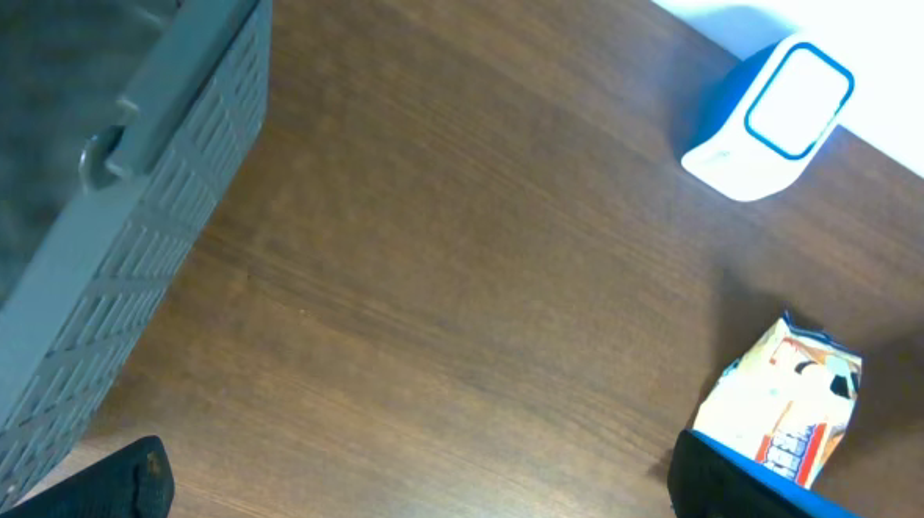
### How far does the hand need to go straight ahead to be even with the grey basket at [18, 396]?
46 mm

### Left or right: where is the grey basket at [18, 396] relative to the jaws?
left

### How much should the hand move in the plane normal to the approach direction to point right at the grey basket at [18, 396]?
118 mm left / 22 mm down

